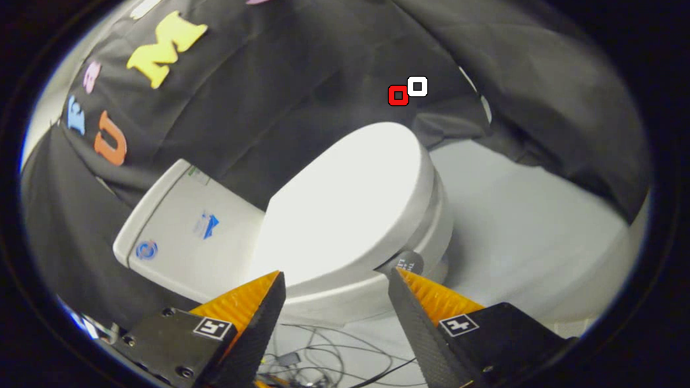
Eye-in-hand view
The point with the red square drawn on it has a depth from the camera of 88.1 centimetres.
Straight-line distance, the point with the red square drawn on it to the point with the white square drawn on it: 10.9 centimetres.
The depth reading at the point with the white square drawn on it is 81.0 centimetres.
